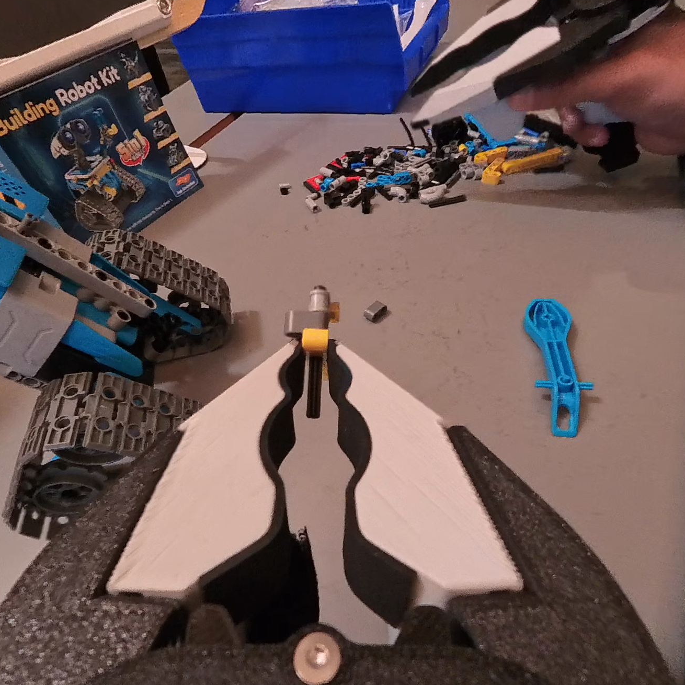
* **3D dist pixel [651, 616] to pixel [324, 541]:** 13.7 cm.
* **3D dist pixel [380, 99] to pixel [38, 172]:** 36.0 cm.
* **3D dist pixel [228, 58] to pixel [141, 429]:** 51.9 cm.
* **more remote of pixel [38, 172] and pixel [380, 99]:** Pixel [380, 99].
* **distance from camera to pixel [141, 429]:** 17.2 cm.
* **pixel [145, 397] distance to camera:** 18.4 cm.
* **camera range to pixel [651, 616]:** 16.4 cm.
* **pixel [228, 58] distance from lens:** 53.3 cm.
